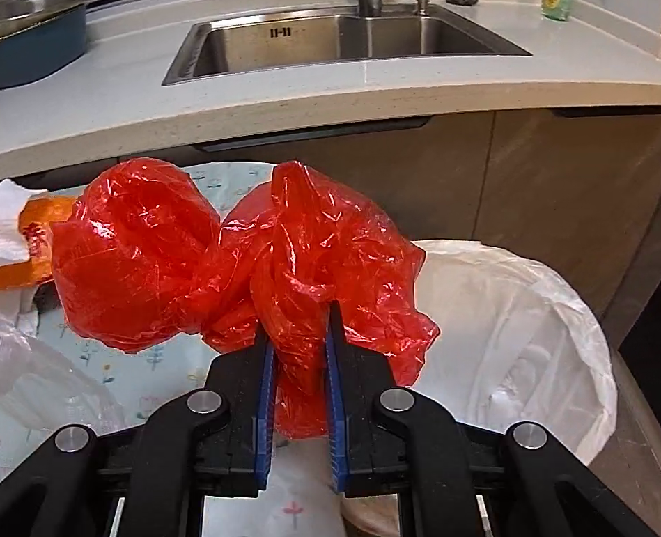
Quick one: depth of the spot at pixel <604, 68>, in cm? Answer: 55.6 cm
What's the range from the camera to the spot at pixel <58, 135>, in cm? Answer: 44.0 cm
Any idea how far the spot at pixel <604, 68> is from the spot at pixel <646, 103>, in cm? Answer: 9.7 cm
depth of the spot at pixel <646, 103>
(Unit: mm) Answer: 544 mm
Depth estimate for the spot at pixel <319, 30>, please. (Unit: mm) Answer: 848 mm
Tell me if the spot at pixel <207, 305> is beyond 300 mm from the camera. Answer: nope
